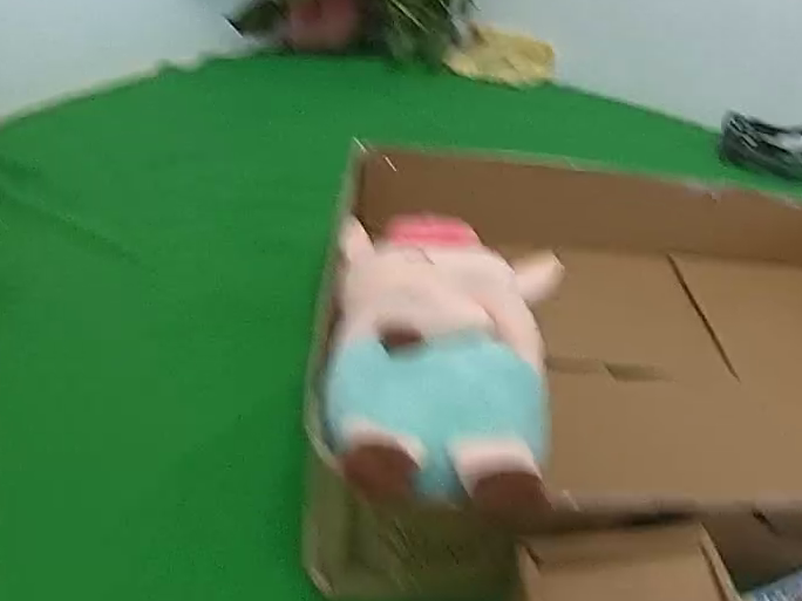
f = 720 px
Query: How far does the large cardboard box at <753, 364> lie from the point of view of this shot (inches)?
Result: Depth: 19.4 in.
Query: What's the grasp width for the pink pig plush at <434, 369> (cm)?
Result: Roughly 9.4 cm.
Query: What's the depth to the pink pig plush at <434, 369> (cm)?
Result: Somewhere near 29.9 cm.
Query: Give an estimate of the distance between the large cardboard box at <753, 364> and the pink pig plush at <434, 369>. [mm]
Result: Looks like 287 mm.
